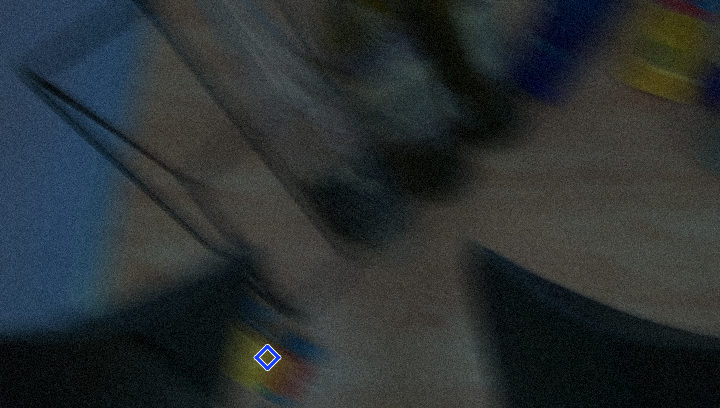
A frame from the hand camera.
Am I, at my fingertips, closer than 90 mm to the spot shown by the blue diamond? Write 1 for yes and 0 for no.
0
